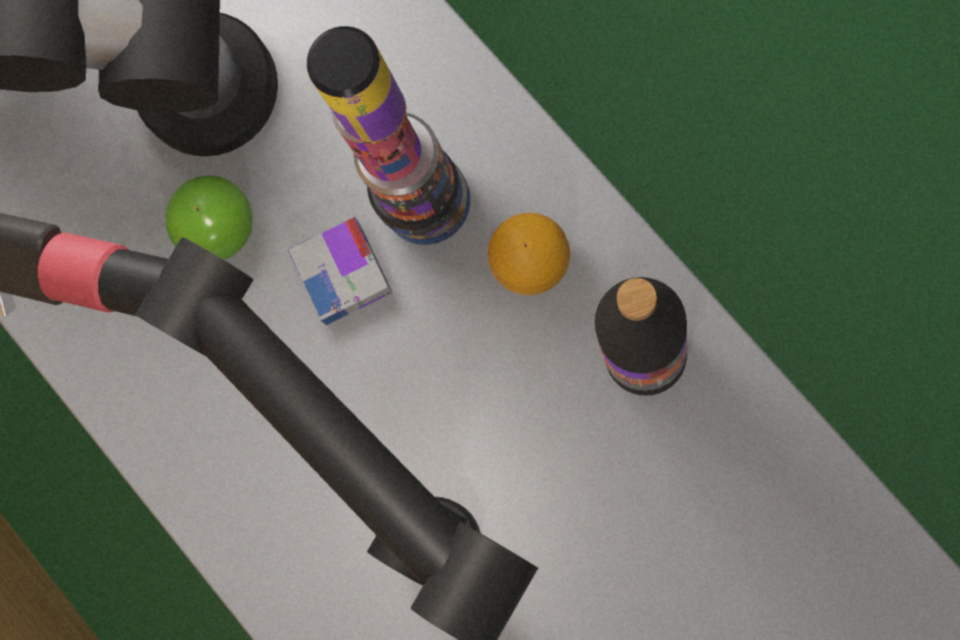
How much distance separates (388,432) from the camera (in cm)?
168.9

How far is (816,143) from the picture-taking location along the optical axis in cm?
257.9

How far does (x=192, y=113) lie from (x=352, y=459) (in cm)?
58.4

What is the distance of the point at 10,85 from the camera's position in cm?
155.9

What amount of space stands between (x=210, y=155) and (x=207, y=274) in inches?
18.58

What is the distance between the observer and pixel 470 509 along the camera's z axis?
5.475 ft

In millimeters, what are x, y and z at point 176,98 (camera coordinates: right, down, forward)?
(-268, -196, 1599)

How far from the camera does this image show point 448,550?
3.945 feet

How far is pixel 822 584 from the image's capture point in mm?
1622

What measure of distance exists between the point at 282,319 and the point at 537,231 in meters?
0.266

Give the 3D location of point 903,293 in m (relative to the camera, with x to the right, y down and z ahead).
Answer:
(0.592, -0.037, 2.530)

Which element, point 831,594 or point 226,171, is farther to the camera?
point 226,171

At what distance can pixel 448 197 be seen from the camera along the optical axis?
1637 millimetres

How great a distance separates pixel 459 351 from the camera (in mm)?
1695

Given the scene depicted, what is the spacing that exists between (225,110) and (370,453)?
1.934ft

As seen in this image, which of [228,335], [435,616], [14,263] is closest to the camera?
[435,616]

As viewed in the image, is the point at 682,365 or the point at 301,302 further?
the point at 301,302
